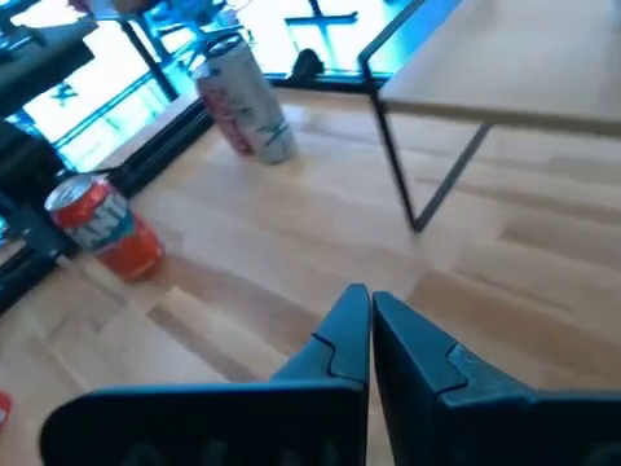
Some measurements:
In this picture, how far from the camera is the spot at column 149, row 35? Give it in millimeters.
2882 millimeters
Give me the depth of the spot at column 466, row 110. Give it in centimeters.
25.4 centimeters
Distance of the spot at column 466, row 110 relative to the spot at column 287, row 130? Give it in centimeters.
32.3 centimeters
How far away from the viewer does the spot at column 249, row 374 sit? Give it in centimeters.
36.3 centimeters
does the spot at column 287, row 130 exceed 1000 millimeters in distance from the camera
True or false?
false
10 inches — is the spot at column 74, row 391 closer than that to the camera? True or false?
false
